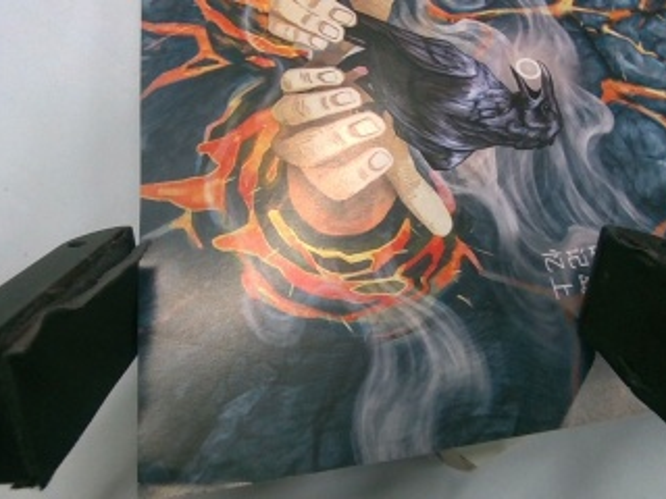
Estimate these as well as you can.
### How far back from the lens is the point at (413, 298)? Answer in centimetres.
Its depth is about 8.9 cm.

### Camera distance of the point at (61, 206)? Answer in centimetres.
I'd say 12.3 cm.

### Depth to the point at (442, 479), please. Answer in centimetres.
It's about 10.6 cm away.

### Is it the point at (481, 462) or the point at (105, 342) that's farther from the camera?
The point at (481, 462) sits farther back.

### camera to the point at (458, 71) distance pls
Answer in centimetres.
Looks like 10.5 cm.

